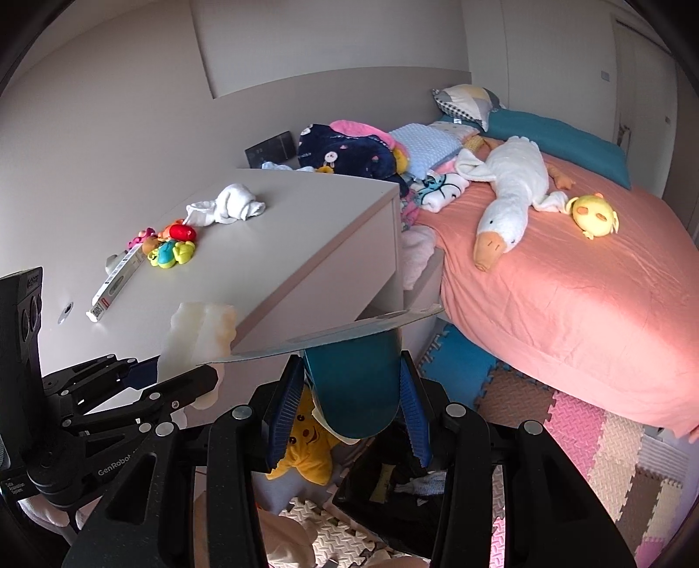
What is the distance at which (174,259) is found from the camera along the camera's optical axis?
339 millimetres

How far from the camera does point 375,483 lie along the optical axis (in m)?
0.66

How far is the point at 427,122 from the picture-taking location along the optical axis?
4.572 ft

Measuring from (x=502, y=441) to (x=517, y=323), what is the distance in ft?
2.64

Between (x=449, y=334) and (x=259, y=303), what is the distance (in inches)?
36.74

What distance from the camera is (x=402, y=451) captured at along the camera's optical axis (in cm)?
71.6

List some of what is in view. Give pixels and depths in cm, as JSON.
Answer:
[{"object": "yellow plush", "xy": [305, 445], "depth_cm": 73.8}, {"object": "dark bin", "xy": [388, 485], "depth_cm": 65.1}, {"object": "teal plastic package", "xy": [354, 375], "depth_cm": 10.1}]

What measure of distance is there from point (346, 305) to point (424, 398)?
32.2 centimetres

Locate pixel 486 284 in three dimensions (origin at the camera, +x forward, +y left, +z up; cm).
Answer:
(70.8, -39.6, 2.8)

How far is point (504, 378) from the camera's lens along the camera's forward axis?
2.786 feet

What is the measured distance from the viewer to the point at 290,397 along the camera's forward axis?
0.09 m

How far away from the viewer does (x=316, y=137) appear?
2.204 ft

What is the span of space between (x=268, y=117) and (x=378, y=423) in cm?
82.1

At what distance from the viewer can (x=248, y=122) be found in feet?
1.97

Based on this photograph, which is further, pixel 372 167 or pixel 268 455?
pixel 372 167

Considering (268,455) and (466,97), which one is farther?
(466,97)

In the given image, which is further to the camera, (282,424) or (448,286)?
(448,286)

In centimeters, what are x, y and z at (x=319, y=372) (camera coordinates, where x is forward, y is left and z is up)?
(9.7, 1.1, -2.9)
